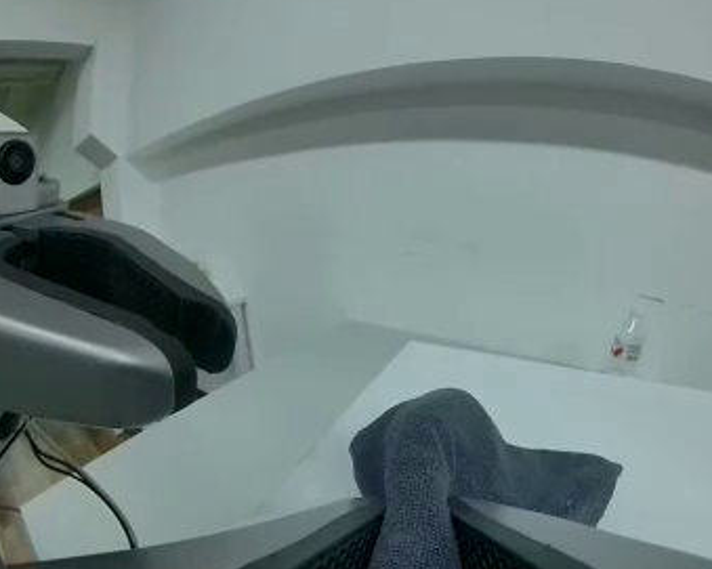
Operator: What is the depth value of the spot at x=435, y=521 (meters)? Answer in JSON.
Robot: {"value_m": 0.077}
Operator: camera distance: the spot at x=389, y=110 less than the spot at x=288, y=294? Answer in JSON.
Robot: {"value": true}
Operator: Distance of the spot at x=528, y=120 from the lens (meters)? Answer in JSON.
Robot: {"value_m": 0.727}
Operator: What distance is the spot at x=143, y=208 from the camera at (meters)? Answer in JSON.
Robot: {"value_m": 1.804}
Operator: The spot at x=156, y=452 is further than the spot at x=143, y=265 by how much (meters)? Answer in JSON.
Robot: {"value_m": 0.379}
